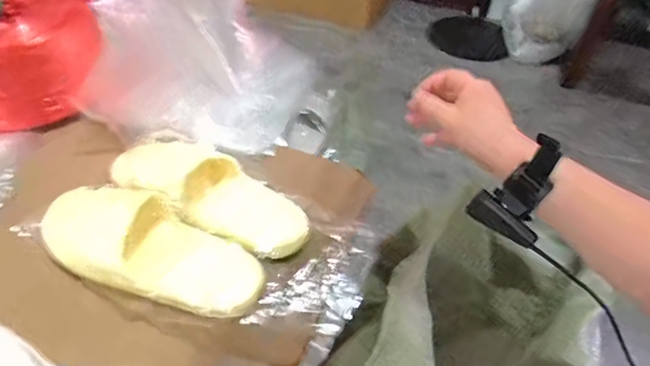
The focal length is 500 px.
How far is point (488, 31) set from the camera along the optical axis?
2026 mm

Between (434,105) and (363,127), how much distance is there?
112.4cm

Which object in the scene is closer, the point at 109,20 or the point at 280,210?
the point at 280,210

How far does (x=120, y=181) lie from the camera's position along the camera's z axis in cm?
60.7

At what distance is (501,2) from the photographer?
1.91m

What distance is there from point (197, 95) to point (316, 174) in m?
0.19

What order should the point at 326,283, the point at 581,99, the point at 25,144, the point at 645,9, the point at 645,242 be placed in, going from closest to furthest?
the point at 645,242
the point at 326,283
the point at 25,144
the point at 645,9
the point at 581,99

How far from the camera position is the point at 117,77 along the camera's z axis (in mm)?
723

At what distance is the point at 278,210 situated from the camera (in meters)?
0.61

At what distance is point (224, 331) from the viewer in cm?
50.6

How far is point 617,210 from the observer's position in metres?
0.43

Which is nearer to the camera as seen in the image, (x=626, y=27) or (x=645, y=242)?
(x=645, y=242)

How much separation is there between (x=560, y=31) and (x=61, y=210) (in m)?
2.01

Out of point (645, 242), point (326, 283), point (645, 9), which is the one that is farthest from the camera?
point (645, 9)

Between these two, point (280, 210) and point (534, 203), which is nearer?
point (534, 203)

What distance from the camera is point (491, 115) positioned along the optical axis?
475 millimetres

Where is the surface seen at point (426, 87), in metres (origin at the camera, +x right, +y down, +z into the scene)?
(0.104, -0.098, 0.511)

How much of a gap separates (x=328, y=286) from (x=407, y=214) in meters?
1.04

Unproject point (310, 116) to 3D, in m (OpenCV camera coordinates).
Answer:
(-0.034, -0.161, 1.199)

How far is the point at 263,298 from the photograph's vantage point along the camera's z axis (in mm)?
535

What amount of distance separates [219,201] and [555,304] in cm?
48.6

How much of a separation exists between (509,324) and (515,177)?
38.3 cm

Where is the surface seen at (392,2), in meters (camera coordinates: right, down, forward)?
(0.281, -0.748, 2.073)
